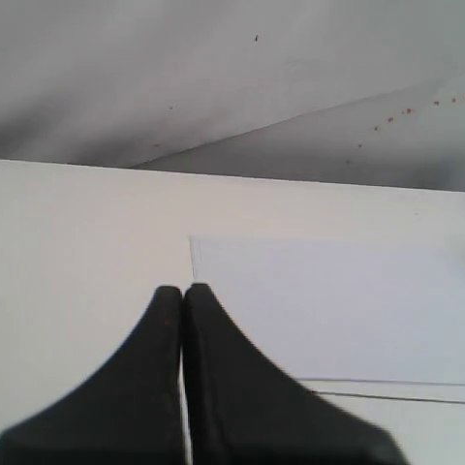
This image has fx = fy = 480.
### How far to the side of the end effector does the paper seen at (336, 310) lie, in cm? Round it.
right: 15

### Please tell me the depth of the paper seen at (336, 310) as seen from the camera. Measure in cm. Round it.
45

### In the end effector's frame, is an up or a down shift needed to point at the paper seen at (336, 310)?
down

